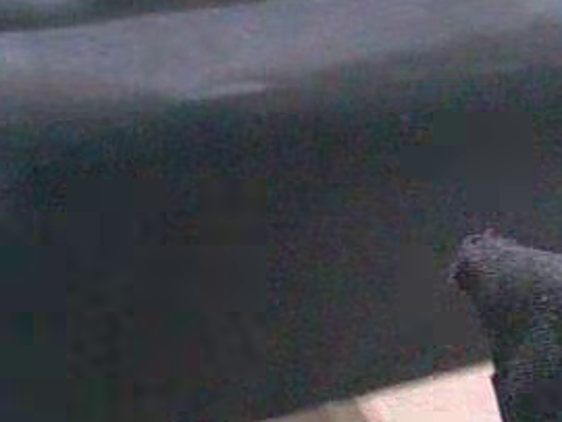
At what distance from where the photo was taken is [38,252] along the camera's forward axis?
6.91 inches

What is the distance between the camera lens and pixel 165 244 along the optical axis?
0.19m

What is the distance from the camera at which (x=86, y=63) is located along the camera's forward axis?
17.6 cm

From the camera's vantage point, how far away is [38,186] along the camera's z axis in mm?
167

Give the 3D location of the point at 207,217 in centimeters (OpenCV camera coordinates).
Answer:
(-1.7, 0.2, 18.9)

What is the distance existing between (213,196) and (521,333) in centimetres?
10.0

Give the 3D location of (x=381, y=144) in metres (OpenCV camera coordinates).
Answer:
(0.022, -0.015, 0.199)

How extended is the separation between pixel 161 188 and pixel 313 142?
3.6 centimetres

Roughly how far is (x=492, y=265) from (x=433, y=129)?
9.9 centimetres

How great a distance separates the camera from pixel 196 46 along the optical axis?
0.616 feet

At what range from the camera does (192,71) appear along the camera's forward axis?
0.18 meters

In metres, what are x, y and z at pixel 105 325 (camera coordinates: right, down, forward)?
(-0.041, 0.027, 0.195)

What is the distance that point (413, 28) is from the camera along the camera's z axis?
211 millimetres

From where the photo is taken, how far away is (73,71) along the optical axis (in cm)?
17.3

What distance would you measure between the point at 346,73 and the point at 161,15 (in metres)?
0.04

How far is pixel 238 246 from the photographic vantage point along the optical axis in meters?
0.20

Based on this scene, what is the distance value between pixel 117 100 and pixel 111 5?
0.03 metres

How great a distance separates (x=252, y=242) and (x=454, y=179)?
5.3 centimetres
